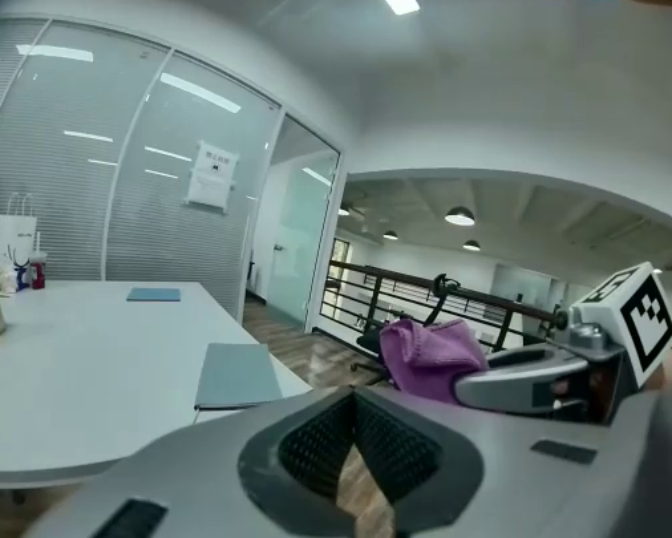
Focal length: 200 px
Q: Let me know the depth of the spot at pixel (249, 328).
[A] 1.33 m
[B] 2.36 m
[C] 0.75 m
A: [B]
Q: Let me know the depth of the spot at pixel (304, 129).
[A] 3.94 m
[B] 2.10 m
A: [B]
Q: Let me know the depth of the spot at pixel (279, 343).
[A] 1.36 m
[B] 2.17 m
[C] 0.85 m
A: [B]
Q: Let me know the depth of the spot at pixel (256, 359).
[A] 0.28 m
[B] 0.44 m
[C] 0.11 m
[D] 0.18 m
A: [B]
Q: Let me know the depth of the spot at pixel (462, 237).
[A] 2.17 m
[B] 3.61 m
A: [B]
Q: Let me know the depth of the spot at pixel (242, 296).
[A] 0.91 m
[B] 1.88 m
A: [B]
